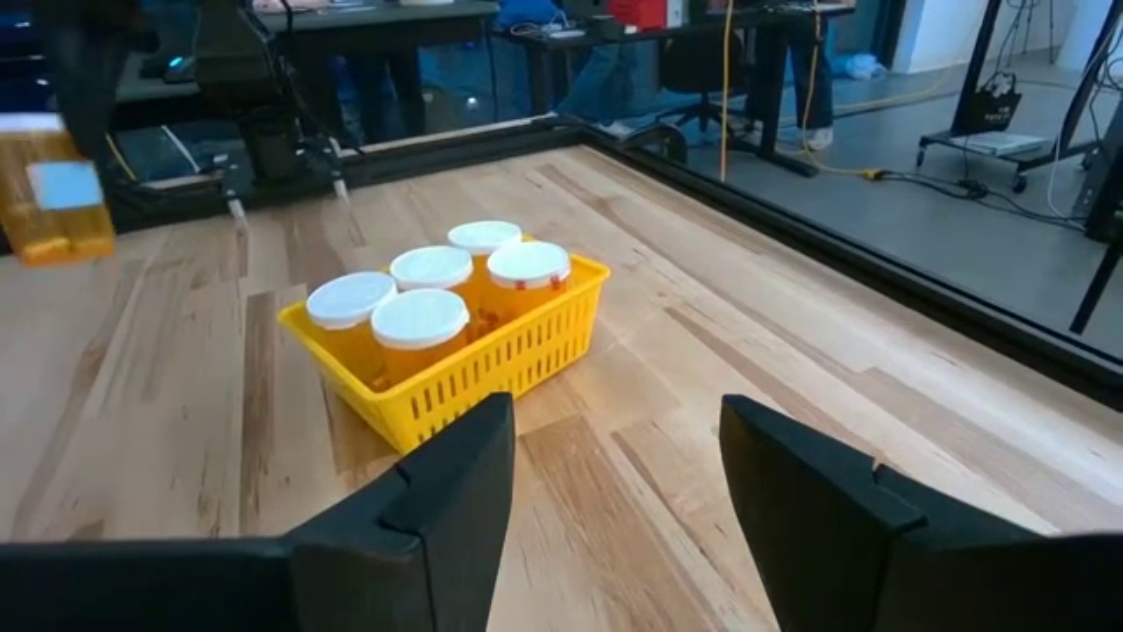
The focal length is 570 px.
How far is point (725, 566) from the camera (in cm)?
22.6
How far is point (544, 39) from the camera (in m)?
2.237
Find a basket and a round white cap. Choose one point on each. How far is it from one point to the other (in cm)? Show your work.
Basket: at (536, 344), depth ≈ 30.3 cm
Round white cap: at (434, 265), depth ≈ 31.0 cm
Offset across the image ≈ 7.0 cm
Depth offset = 31.0 - 30.3 = 0.7 cm
Total distance = √(offset across the image² + depth offset²) = √(7.0² + 0.7²) = 7.0 cm
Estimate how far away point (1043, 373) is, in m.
0.313
